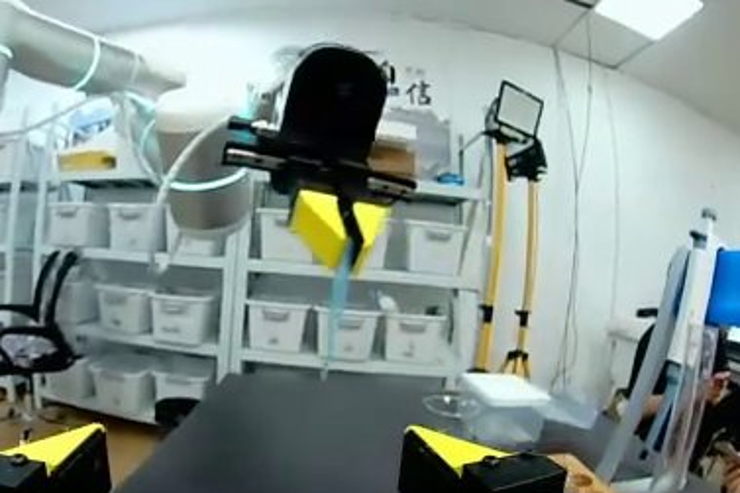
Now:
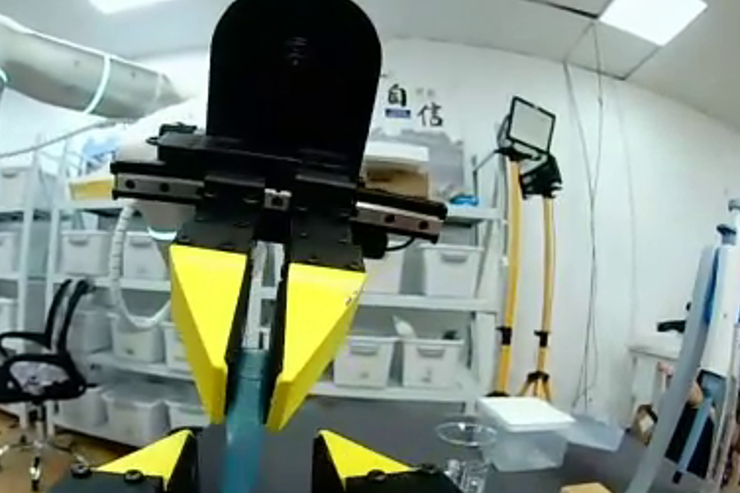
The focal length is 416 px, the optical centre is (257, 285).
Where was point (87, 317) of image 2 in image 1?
[74, 288]
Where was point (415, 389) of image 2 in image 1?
[397, 363]
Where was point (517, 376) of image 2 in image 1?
[497, 353]
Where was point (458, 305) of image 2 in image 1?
[441, 282]
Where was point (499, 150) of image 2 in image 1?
[486, 132]
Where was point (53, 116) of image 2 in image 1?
[41, 91]
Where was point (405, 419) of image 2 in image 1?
[388, 391]
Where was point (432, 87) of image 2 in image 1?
[422, 66]
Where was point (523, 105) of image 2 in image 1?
[511, 89]
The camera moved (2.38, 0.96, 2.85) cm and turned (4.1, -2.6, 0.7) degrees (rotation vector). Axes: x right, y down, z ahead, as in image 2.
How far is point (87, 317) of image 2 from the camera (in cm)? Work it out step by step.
Same point in image 1: (74, 288)
Lens distortion: too large to triangulate
Depth by eye ≈ 205.0 cm
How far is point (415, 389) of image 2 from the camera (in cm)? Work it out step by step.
Same point in image 1: (397, 363)
Lens distortion: too large to triangulate
Depth by eye ≈ 173.4 cm
